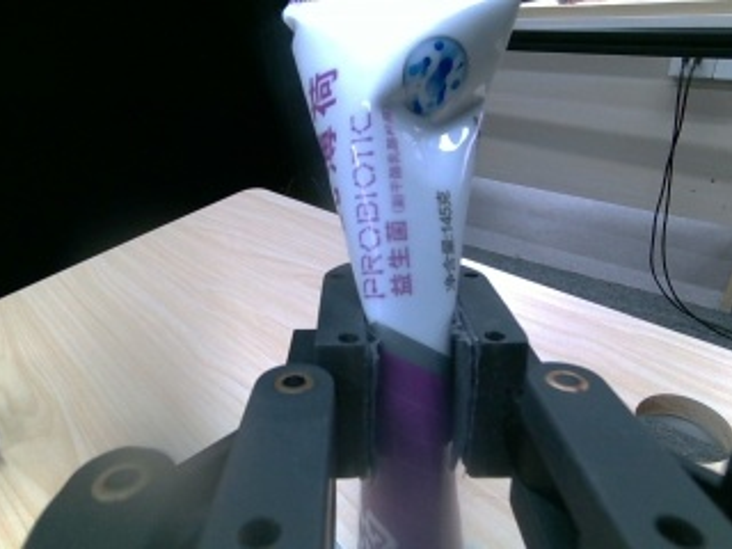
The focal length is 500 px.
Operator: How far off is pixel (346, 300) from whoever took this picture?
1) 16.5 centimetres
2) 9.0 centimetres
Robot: 2
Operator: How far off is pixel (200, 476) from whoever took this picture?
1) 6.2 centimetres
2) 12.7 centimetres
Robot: 1
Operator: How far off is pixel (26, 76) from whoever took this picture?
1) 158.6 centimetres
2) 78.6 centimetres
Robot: 2
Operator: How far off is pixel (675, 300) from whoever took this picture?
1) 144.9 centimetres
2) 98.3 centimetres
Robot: 1
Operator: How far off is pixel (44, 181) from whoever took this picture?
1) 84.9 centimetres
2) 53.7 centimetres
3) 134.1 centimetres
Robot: 1
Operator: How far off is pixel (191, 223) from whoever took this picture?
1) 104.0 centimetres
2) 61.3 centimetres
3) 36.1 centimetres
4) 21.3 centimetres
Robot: 2
